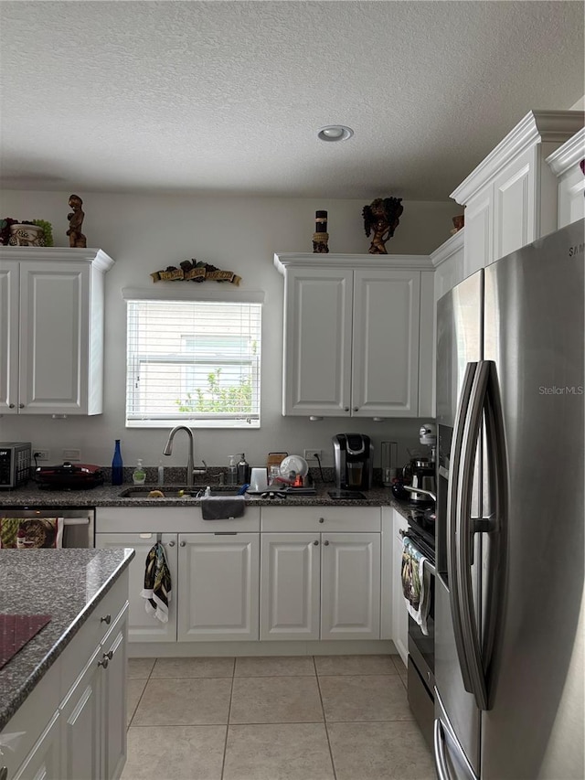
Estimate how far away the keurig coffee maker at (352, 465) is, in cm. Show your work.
Edge pixels: (352, 433), (352, 491)
Physical size ≈ 35.4 cm
Apparent size = 491 - 433 = 58 px
Focal length ≈ 600 px
Distance = focal length × physical size / apparent size = 600 × 35.4 / 58 = 366.2 cm
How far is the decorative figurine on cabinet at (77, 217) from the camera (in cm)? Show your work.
Edge pixels: (73, 194), (77, 248)
Physical size ≈ 34.1 cm
Apparent size = √((77 - 73)² + (248 - 194)²) = 54 px
Distance = focal length × physical size / apparent size = 600 × 34.1 / 54 = 378.9 cm
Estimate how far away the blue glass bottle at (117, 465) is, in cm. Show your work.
Edge pixels: (117, 439), (117, 486)
Physical size ≈ 30.0 cm
Apparent size = 486 - 439 = 47 px
Distance = focal length × physical size / apparent size = 600 × 30.0 / 47 = 383.0 cm
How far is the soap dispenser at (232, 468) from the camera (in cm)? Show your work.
Edge pixels: (233, 455), (231, 485)
Physical size ≈ 19.5 cm
Apparent size = √((233 - 231)² + (485 - 455)²) = 30 px
Distance = focal length × physical size / apparent size = 600 × 19.5 / 30 = 390.0 cm
